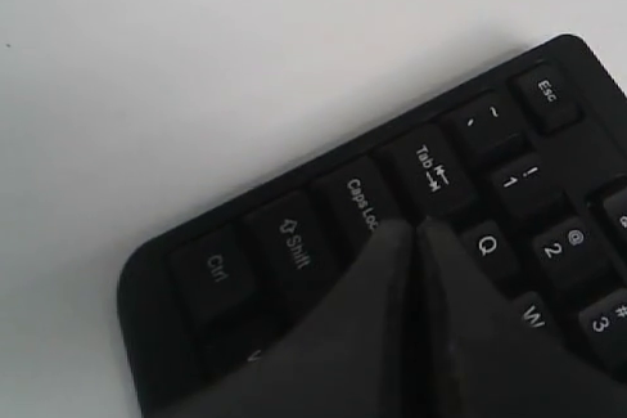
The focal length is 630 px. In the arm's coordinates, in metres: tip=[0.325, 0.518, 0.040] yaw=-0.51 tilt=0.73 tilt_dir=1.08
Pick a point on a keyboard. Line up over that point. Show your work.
Keyboard: pixel (562, 194)
Where the gripper would land: (409, 318)
Error right in the picture ~ 0.037 m
Error up in the picture ~ 0.029 m
Picture right, in the arm's axes = (cos(yaw), sin(yaw)) = (cos(-0.51), sin(-0.51)) = (0.873, -0.488)
Picture up, in the arm's axes = (-sin(yaw), cos(yaw)) = (0.488, 0.873)
Move = error right * picture right + error up * picture up = 0.037 * (0.873, -0.488) + 0.029 * (0.488, 0.873) = (0.046, 0.007) m
Target = tip + move = (0.325, 0.518) + (0.046, 0.007) = (0.371, 0.525) m
Length of the move = sqrt(0.046**2 + 0.007**2) = 0.047 m
Already lined up (within 0.02 m)? 0.047 >= 0.02, so no
